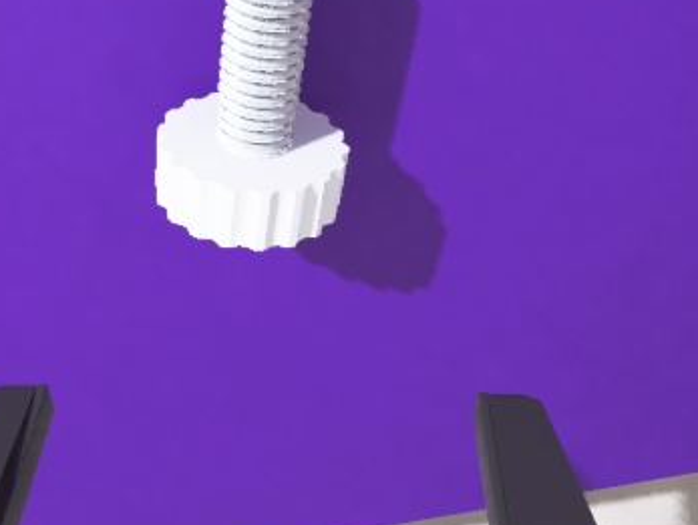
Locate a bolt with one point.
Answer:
(252, 133)

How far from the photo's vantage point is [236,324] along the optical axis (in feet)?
0.98

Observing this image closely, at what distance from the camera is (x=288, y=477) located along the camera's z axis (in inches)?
13.84

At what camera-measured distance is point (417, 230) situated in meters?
0.28

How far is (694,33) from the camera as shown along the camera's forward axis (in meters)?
0.24

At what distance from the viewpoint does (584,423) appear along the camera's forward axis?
34.2 centimetres

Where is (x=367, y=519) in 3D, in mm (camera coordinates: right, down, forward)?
(7, 103, 372)

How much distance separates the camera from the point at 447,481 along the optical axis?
35.9cm

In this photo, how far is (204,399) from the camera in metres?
0.32

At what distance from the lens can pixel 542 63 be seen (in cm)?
24.6
